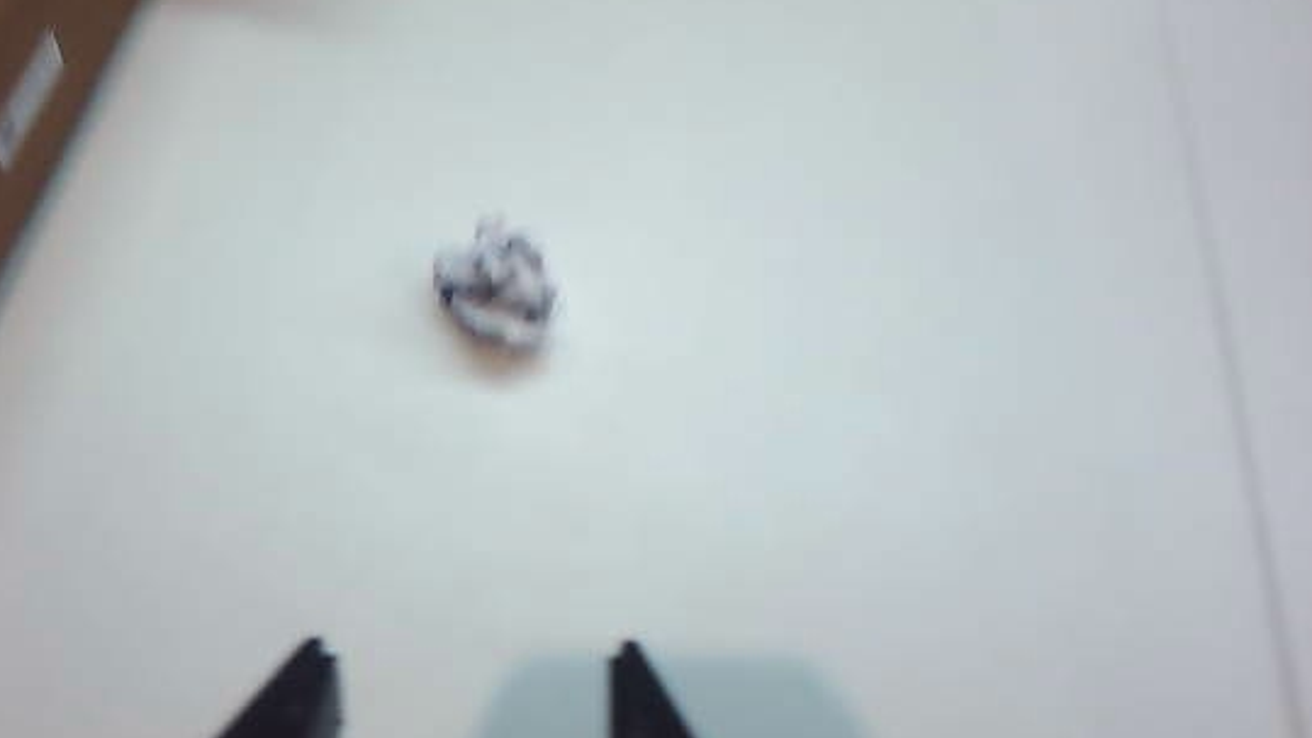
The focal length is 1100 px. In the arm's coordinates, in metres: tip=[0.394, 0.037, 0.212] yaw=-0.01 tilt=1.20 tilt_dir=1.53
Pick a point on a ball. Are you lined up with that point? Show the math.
Ball: at (492, 286)
Going straight down, the gripper lands: below the picture
Error right in the picture ≈ -0.008 m
Error up in the picture ≈ 0.149 m
Picture right, in the arm's axes = (cos(yaw), sin(yaw)) = (cos(-0.01), sin(-0.01)) = (1.000, -0.010)
Picture up, in the arm's axes = (-sin(yaw), cos(yaw)) = (0.010, 1.000)
Move = error right × picture right + error up × picture up = -0.008 × (1.000, -0.010) + 0.149 × (0.010, 1.000) = (-0.007, 0.149) m
New position = tip + move = (0.394, 0.037) + (-0.007, 0.149) = (0.387, 0.186) m
Distance to move = √((-0.007)² + 0.149²) = 0.149 m
Lined up (within 0.02 m)? 0.149 ≥ 0.02, so no
